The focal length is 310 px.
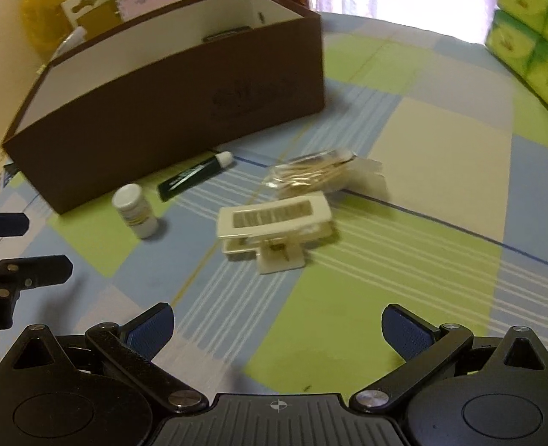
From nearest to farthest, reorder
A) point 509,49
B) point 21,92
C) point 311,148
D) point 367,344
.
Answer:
point 367,344, point 311,148, point 509,49, point 21,92

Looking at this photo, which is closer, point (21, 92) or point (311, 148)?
point (311, 148)

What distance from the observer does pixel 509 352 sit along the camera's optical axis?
65mm

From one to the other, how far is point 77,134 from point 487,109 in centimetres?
45.2

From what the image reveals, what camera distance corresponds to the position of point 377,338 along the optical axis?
0.627 feet

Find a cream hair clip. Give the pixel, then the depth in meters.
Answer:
(276, 225), 0.225 meters

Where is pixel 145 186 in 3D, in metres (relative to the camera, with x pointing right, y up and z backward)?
(-0.132, 0.038, -0.309)

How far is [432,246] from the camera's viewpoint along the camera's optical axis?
22.4 centimetres

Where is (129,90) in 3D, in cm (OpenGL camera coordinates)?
(-12.4, 11.5, -23.9)

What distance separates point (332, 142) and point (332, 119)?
0.127ft

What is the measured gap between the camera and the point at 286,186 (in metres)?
0.24

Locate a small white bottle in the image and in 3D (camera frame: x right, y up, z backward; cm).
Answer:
[135, 211], at (-11.1, 1.0, -24.1)

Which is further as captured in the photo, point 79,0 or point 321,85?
point 79,0

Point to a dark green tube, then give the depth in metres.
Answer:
(193, 176), 0.297 metres

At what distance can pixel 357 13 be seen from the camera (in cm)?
117.4

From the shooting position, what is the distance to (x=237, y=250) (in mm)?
234

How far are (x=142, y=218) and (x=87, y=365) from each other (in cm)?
18.6

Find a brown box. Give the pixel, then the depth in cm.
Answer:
[177, 104], 27.0 cm

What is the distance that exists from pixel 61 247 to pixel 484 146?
1.478 ft

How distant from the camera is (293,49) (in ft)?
0.87

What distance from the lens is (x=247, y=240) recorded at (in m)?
0.23
